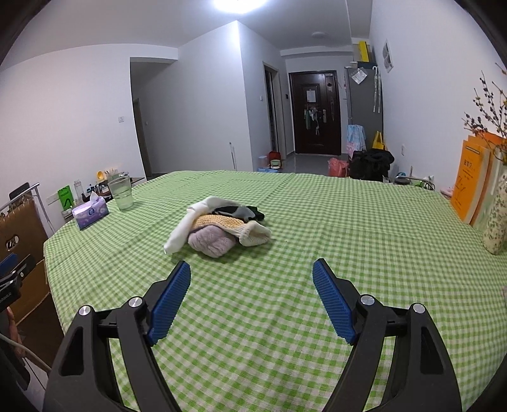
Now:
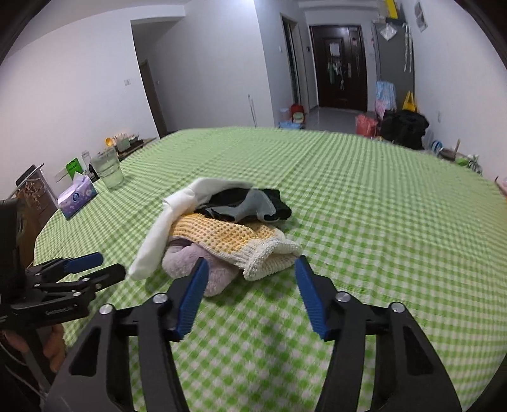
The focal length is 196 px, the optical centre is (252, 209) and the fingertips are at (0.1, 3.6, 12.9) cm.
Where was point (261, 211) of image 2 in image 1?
[246, 216]
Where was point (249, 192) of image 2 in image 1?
[238, 207]
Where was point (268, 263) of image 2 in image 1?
[251, 237]
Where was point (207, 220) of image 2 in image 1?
[217, 216]
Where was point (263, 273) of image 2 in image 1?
[249, 242]
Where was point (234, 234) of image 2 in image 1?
[233, 222]
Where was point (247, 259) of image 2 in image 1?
[240, 231]
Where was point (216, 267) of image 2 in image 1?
[224, 237]
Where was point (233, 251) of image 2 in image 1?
[233, 227]
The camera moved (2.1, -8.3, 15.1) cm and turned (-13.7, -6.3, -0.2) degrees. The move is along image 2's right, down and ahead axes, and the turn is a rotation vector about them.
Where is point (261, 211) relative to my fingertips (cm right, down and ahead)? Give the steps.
Same point in image 1: (246, 216)
Lens distortion: small
Corrected for the turn = (246, 216) rotated by (13.7, 6.3, 0.2) degrees = (268, 168)
Shift in y = 168 - 211 = -43 px
Pixels from centre = 168 - 209 = -41 px
Depth = (focal length × move down - pixels from centre × move ahead) / shift = (196 × (-8.3) - (-41) × 15.1) / (-43) = (-1626.8 - (-619.1)) / (-43) = -1007.7 / (-43) = 23.4 cm
Right of the camera = (x - centre x) × depth / focal length = (261 - 252) × 23.4 / 196 = 1.1 cm
Down from the camera = (y - centre y) × depth / focal length = (211 - 209) × 23.4 / 196 = 0.2 cm
Offset = (right, down, depth) - fingertips = (1.1, 0.2, 23.4) - (0.1, 3.6, 12.9) = (1.0, -3.4, 10.5) cm
Would the fingertips close on that exact spot? no
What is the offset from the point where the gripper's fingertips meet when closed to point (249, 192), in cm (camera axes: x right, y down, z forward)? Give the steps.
Same point in image 1: (238, 207)
Lens distortion: small
Corrected for the turn = (238, 207) rotated by (13.7, 6.3, 0.2) degrees = (260, 159)
Shift in y = 159 - 192 = -33 px
Pixels from centre = 159 - 209 = -50 px
Depth = (focal length × move down - pixels from centre × move ahead) / shift = (196 × (-8.3) - (-50) × 15.1) / (-33) = (-1626.8 - (-755)) / (-33) = -871.8 / (-33) = 26.4 cm
Right of the camera = (x - centre x) × depth / focal length = (249 - 252) × 26.4 / 196 = -0.4 cm
Down from the camera = (y - centre y) × depth / focal length = (192 - 209) × 26.4 / 196 = -2.3 cm
Offset = (right, down, depth) - fingertips = (-0.4, -2.3, 26.4) - (0.1, 3.6, 12.9) = (-0.5, -5.9, 13.5) cm
Would the fingertips close on that exact spot? no
